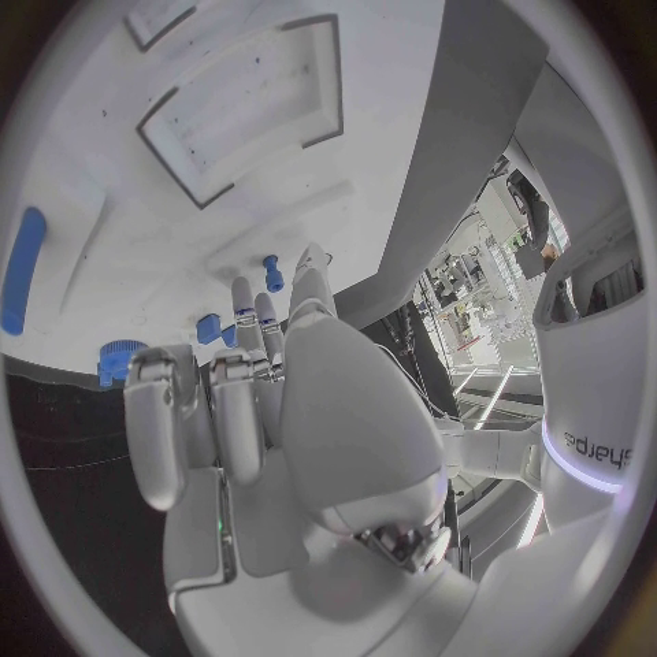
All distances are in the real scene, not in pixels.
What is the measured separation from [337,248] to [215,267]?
0.107 metres

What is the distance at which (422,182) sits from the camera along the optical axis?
133 mm

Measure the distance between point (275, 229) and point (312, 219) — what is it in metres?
0.027

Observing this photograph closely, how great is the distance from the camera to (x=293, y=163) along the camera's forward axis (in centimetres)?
8.1

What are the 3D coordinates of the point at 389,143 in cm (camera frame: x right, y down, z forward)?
(4.2, -9.2, 8.9)

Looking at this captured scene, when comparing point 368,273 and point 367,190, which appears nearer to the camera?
point 367,190

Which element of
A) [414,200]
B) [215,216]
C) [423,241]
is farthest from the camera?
[423,241]

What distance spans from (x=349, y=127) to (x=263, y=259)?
0.094 meters

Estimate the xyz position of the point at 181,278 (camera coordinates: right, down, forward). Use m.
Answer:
(-0.101, -0.028, 0.107)

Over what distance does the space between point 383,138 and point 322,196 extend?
0.161 feet

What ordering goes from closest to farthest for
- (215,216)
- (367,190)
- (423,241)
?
1. (215,216)
2. (367,190)
3. (423,241)

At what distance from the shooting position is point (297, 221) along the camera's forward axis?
0.117 m

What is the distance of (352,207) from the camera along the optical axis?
0.421 ft

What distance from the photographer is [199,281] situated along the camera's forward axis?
120 mm

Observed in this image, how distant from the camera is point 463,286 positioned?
122.94 inches

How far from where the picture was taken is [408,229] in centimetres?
19.7

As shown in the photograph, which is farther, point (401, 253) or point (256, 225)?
point (401, 253)

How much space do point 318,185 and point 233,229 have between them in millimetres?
56

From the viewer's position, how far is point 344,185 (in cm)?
10.7

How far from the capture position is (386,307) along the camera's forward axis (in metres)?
0.545

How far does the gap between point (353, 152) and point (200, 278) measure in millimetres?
124

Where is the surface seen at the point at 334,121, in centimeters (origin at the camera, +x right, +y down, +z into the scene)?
(0.5, -6.7, 5.7)

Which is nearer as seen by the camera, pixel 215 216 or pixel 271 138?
pixel 271 138
